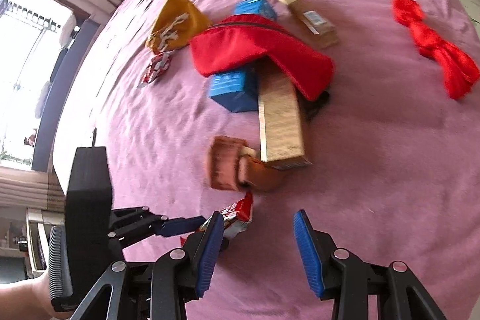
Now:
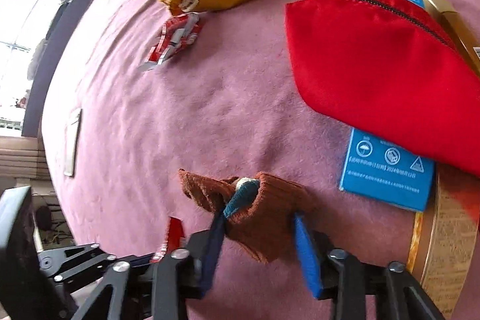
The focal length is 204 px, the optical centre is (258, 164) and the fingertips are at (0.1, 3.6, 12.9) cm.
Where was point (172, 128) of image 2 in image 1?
[156, 114]
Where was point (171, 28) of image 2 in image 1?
[154, 62]
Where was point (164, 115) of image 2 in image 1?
[152, 109]
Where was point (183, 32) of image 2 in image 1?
[161, 64]
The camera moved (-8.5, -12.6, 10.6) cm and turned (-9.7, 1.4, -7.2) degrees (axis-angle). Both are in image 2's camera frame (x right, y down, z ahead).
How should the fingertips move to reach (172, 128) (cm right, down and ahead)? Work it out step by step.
Match in image 1: (156, 114)
Lens distortion: too large to triangulate
Estimated depth ≈ 18.6 cm
Right of the camera ≈ -8.4 cm
Down from the camera ≈ -3.6 cm
Offset = (right, down, depth) - fingertips = (-8.4, -3.6, 18.6) - (0.1, 3.6, 12.9) = (-8.5, -7.2, 5.7) cm
Is that point where the fingertips would close? no
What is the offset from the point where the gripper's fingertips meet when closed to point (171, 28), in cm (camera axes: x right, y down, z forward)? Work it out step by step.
Match in image 1: (154, 62)
Lens distortion: too large to triangulate
Estimated depth ≈ 17.1 cm
Right of the camera ≈ -9.5 cm
Down from the camera ≈ -14.9 cm
Offset = (right, down, depth) - fingertips = (-9.5, -14.9, 17.1) - (0.1, 3.6, 12.9) = (-9.6, -18.5, 4.2) cm
Is that point where the fingertips would close? no
